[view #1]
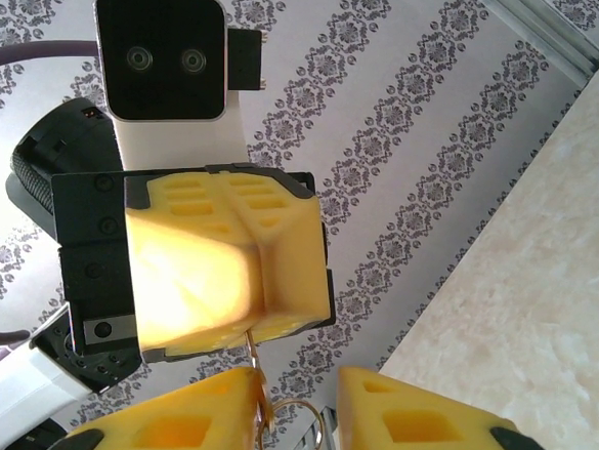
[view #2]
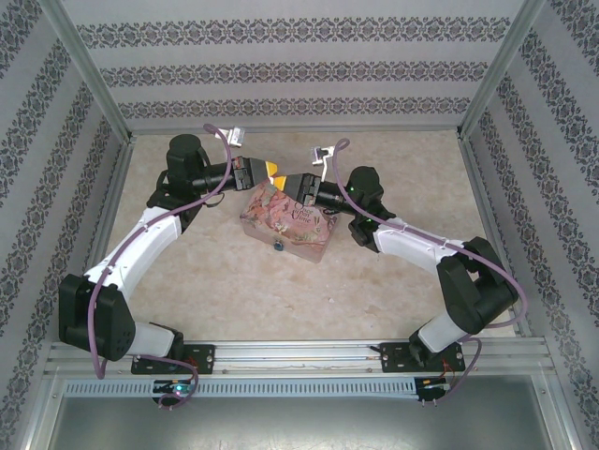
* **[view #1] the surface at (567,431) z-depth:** 34 centimeters.
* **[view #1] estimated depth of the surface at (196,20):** 14 centimeters.
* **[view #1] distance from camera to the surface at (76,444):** 6 centimeters.
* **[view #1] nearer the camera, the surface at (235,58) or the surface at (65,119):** The surface at (235,58).
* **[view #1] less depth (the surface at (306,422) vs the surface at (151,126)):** The surface at (151,126).
